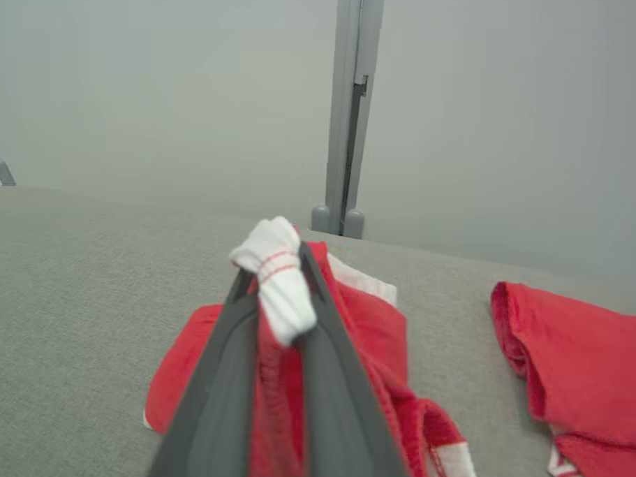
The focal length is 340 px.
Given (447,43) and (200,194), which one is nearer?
(447,43)

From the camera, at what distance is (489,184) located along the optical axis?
23.95 inches

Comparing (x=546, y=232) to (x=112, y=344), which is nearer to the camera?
(x=112, y=344)

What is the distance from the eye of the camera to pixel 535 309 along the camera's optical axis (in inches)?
11.71

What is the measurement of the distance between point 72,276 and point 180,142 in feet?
1.471

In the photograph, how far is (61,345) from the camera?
261 millimetres

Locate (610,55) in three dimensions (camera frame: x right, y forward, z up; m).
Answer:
(0.391, 0.470, 0.245)

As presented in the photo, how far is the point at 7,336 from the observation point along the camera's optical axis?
0.263 metres

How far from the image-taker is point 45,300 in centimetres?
29.7

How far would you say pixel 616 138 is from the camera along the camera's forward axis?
0.524 metres

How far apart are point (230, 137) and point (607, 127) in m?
0.616

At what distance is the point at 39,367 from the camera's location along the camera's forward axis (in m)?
0.243

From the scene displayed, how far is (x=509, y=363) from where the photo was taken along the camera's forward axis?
28.4cm

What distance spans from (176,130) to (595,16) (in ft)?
2.296

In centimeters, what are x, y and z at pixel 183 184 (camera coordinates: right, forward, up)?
(-31.3, 75.9, 12.8)

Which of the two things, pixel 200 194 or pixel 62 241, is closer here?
pixel 62 241

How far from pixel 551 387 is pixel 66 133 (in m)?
0.999
